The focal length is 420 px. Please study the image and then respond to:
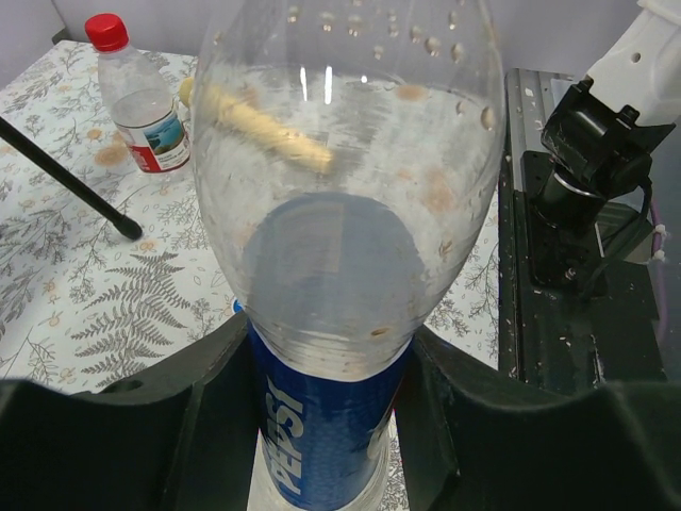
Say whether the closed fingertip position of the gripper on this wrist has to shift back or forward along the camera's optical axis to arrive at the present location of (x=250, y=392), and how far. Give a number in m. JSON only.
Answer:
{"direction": "back", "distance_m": 0.035}

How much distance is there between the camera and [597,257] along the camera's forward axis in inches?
16.58

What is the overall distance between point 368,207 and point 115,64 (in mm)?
400

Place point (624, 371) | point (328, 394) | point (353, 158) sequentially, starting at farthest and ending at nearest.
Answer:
point (624, 371) > point (328, 394) > point (353, 158)

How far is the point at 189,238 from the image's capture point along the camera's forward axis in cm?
43.8

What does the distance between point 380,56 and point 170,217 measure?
43.4 centimetres

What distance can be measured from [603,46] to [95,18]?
2.086 feet

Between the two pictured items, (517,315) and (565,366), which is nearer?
(565,366)

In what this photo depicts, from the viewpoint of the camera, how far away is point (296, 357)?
82 mm

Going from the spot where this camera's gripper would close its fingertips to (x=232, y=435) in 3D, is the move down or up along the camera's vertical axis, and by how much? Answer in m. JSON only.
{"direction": "down", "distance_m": 0.022}

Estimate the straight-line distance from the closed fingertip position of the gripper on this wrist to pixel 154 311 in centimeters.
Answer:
29.0

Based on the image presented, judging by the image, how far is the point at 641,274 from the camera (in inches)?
16.35

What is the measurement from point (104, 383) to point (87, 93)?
45.4cm

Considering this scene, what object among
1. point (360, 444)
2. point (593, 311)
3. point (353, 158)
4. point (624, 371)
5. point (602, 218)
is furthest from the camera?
point (602, 218)

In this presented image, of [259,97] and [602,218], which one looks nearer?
[259,97]

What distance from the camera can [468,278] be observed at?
410 mm

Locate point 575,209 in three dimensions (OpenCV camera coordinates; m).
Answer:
(0.243, -0.050, 0.415)

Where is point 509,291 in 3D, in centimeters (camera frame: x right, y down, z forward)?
(17.2, 3.1, 40.5)

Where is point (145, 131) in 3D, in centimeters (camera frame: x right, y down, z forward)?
(-18.8, -12.8, 41.6)

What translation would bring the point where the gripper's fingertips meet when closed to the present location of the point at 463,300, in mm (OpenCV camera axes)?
(126, 21, 247)

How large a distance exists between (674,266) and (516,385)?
47.0 centimetres

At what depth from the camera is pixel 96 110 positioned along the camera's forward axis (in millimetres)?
571

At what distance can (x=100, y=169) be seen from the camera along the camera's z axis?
0.500 meters

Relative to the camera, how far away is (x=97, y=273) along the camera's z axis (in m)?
0.412

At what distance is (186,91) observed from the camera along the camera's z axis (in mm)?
530

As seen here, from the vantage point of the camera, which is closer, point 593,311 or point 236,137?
point 236,137
